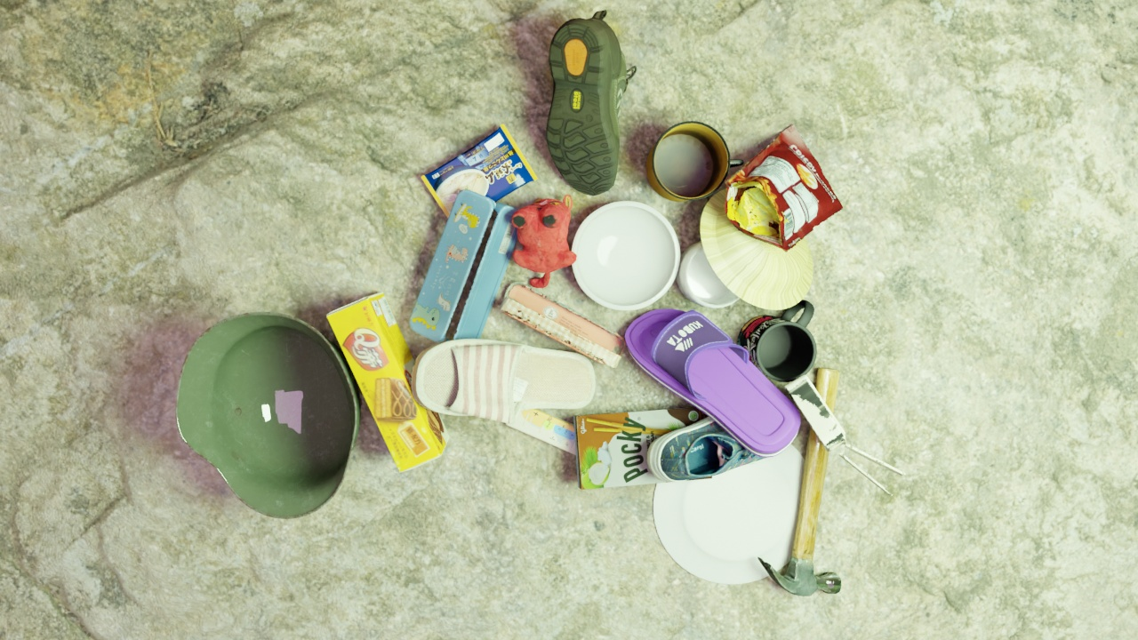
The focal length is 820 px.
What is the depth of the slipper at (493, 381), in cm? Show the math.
Edges: (413, 368), (594, 395)
Actual size across the line of sight ≈ 24.4 cm
Size in the image = √((594 − 413)² + (395 − 368)²) = 183 px
Depth = focal length × actual size ÷ size in the image = 820 × 24.4 ÷ 183 = 109.3 cm
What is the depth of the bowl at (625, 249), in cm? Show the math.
Edges: (625, 200), (625, 311)
Actual size across the line of sight ≈ 15.4 cm
Size in the image = 311 − 200 = 111 px
Depth = focal length × actual size ÷ size in the image = 820 × 15.4 ÷ 111 = 113.8 cm
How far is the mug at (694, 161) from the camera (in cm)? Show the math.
Edges: (657, 193), (719, 133)
Actual size across the line of sight ≈ 11.6 cm
Size in the image = √((719 − 657)² + (193 − 133)²) = 86 px
Depth = focal length × actual size ÷ size in the image = 820 × 11.6 ÷ 86 = 110.6 cm
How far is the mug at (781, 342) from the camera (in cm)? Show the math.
Edges: (737, 340), (813, 313)
Actual size across the line of sight ≈ 11.2 cm
Size in the image = √((813 − 737)² + (340 − 313)²) = 81 px
Depth = focal length × actual size ÷ size in the image = 820 × 11.2 ÷ 81 = 113.4 cm
